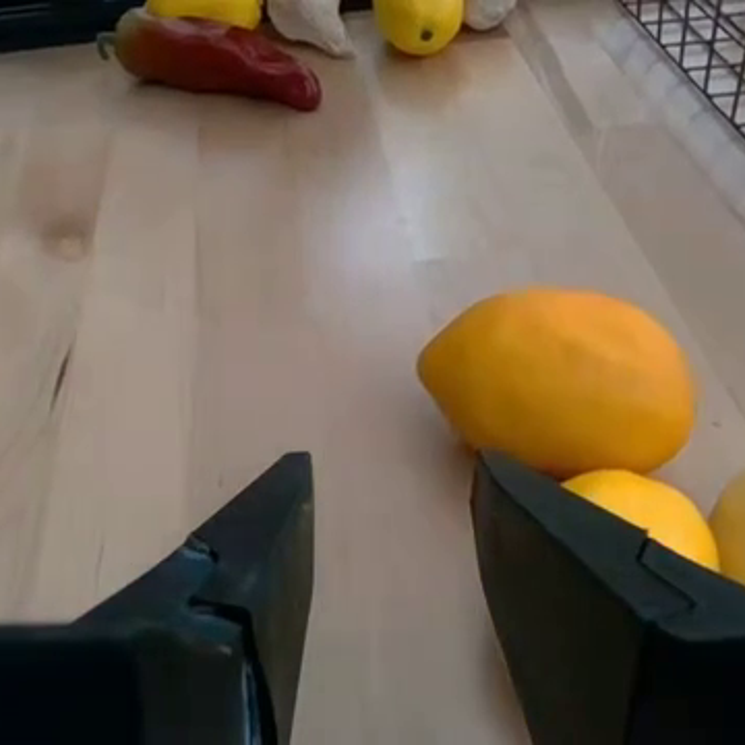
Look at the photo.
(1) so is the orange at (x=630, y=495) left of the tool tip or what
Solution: nope
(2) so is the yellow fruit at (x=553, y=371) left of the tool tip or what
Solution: nope
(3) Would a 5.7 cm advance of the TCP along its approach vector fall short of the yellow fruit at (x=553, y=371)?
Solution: yep
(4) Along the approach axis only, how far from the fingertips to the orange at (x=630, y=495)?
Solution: ~47 mm
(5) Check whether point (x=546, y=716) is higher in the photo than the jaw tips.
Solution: nope
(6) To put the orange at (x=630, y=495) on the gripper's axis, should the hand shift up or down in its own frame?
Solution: down
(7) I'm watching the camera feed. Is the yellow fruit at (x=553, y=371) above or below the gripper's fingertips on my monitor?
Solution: above
